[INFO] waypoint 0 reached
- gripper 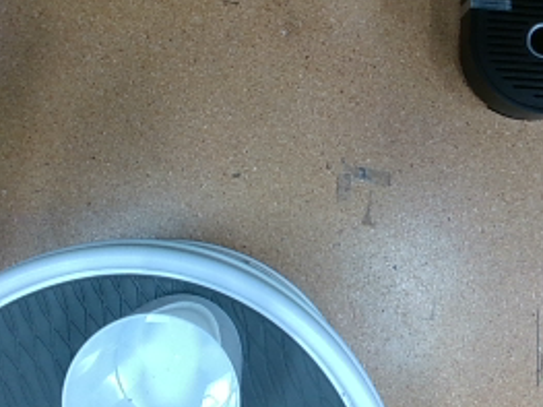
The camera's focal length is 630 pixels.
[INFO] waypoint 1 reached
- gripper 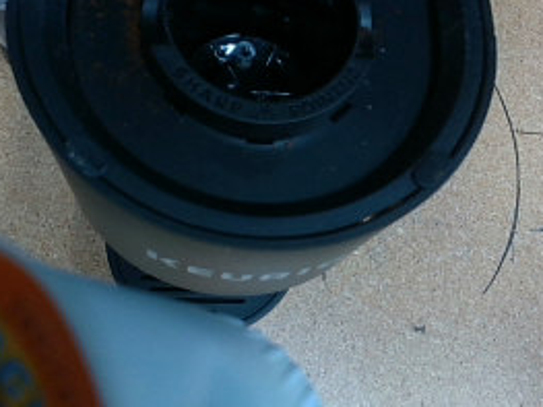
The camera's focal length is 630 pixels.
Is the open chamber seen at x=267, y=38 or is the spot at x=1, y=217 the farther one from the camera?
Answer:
The spot at x=1, y=217.
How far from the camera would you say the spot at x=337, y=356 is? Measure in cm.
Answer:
40.5 centimetres from the camera.
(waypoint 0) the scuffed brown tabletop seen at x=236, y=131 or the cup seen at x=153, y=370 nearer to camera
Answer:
The cup.
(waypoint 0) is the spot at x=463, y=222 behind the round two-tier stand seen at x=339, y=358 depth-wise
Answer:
Yes
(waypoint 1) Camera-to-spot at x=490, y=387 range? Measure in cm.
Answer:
That's 41.4 centimetres.
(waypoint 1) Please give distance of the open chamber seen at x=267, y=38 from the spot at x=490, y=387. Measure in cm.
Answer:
I'd say 30.9 centimetres.
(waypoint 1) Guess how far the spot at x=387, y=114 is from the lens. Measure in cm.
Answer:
The spot at x=387, y=114 sits about 16.3 centimetres away.
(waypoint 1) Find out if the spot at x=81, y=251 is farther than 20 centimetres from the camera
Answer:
Yes
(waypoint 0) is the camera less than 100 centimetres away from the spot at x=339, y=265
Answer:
Yes
